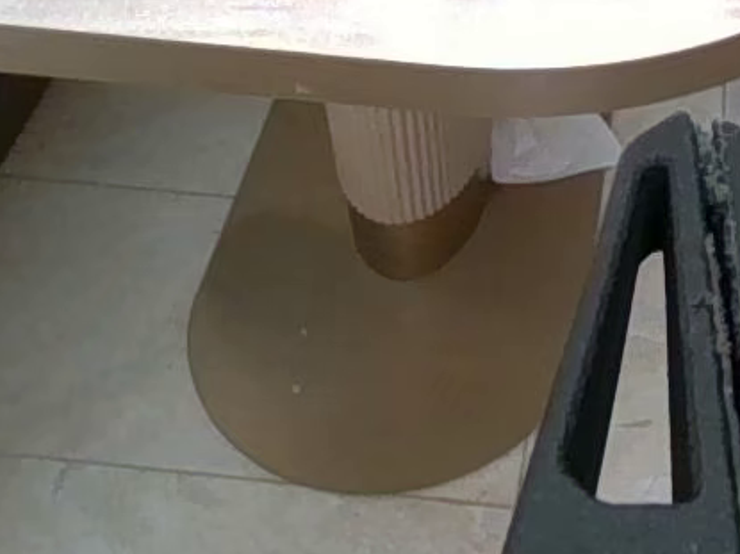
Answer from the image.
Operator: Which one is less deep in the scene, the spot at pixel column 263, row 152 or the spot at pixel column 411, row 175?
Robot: the spot at pixel column 411, row 175
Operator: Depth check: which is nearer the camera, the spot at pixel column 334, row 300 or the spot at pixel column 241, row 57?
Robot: the spot at pixel column 241, row 57
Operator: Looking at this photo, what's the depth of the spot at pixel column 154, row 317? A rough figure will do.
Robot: 1.2 meters
